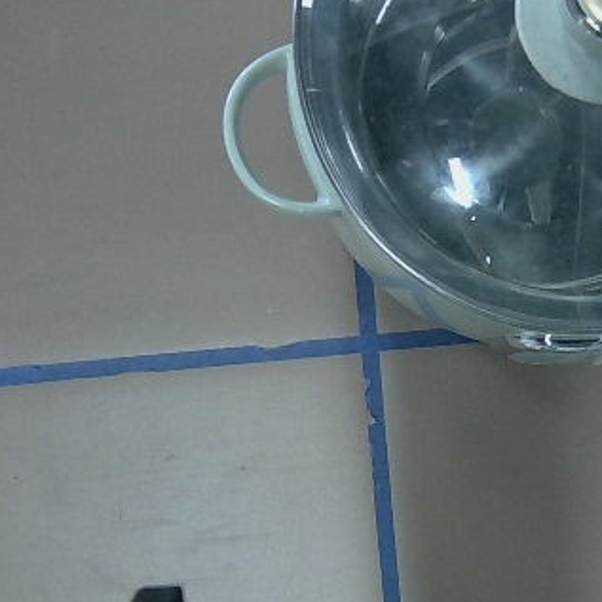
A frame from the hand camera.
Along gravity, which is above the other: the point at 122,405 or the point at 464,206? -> The point at 464,206
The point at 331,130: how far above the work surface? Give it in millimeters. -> 132 mm
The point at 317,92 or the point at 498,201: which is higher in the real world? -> The point at 317,92
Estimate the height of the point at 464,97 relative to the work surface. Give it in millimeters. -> 40 mm
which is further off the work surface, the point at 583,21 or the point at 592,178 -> The point at 583,21
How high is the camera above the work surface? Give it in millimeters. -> 502 mm
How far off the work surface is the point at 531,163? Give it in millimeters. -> 41 mm
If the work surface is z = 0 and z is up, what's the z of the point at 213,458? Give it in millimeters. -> 0 mm
